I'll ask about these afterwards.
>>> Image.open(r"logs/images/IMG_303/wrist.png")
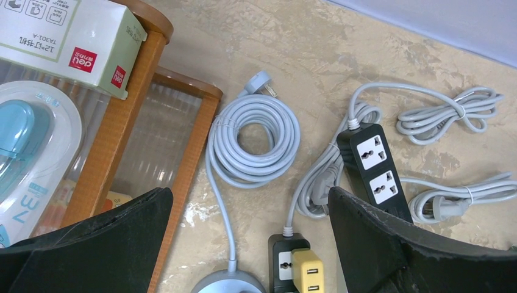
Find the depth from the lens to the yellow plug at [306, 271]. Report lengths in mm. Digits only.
279
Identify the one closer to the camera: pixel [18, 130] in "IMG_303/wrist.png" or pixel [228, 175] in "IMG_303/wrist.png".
pixel [18, 130] in "IMG_303/wrist.png"
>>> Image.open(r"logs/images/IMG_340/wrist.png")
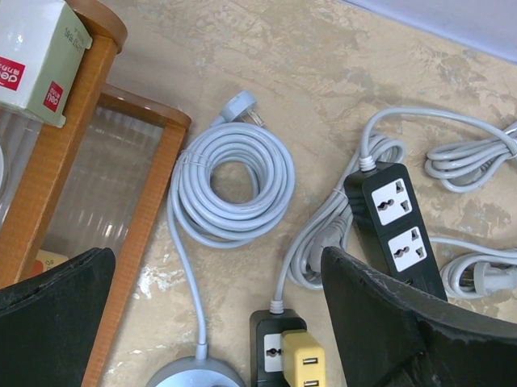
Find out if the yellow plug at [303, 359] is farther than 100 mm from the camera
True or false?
true
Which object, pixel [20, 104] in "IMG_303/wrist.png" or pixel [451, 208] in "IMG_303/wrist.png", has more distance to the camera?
pixel [451, 208] in "IMG_303/wrist.png"
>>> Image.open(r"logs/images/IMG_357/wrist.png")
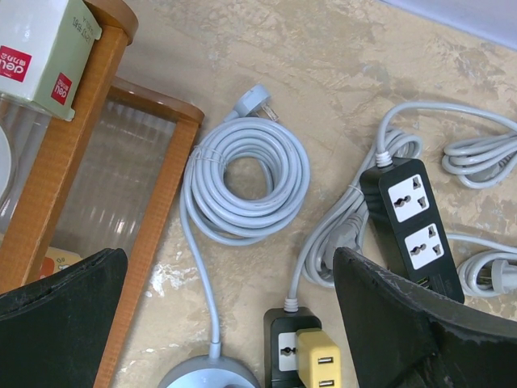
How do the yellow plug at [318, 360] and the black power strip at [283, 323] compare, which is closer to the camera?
yellow plug
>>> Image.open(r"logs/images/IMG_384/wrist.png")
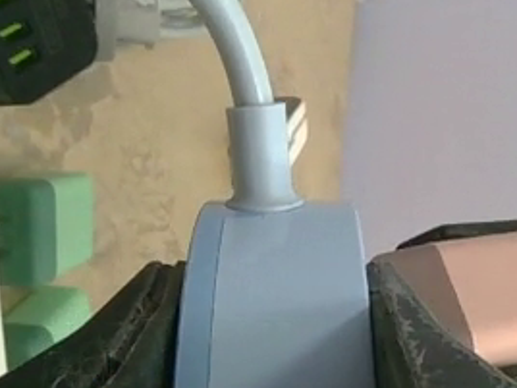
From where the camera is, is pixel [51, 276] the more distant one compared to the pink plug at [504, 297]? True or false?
true
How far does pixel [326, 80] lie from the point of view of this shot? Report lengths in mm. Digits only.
825
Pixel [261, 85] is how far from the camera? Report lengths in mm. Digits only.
143
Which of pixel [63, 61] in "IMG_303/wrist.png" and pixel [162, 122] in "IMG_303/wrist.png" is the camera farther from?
pixel [162, 122] in "IMG_303/wrist.png"
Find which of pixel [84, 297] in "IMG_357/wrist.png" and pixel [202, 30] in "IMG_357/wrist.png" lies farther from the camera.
pixel [202, 30] in "IMG_357/wrist.png"
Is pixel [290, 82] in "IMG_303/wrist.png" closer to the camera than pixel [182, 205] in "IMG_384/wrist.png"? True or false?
true
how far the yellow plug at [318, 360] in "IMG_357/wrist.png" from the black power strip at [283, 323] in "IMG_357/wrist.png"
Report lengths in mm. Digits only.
51
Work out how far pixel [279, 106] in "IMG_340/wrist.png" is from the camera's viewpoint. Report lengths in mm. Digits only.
371
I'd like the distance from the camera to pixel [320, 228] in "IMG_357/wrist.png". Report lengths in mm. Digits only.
336
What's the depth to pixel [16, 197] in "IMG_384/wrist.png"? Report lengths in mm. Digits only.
328
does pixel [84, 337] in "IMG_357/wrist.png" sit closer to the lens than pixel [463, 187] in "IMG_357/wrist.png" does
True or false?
true
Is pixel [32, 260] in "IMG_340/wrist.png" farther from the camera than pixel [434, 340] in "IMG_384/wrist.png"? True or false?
true
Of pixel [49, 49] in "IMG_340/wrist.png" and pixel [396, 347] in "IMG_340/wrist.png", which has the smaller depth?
pixel [396, 347] in "IMG_340/wrist.png"
